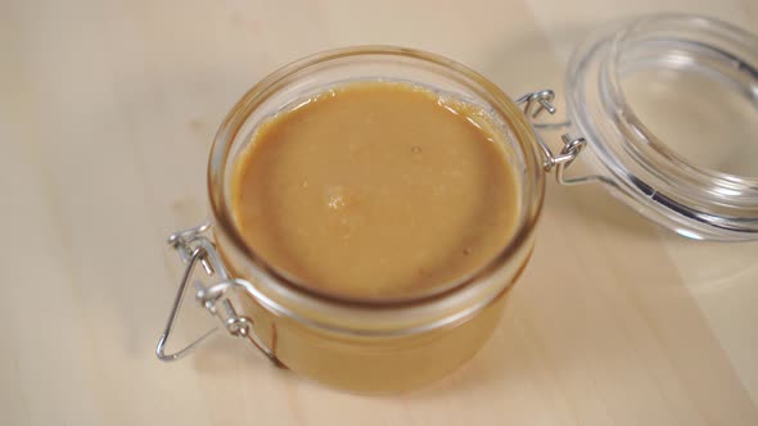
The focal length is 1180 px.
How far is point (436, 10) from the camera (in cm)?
39.7
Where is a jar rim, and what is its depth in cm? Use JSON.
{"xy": [326, 57], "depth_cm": 31.2}
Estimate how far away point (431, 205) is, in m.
0.296
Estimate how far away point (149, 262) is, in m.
0.336
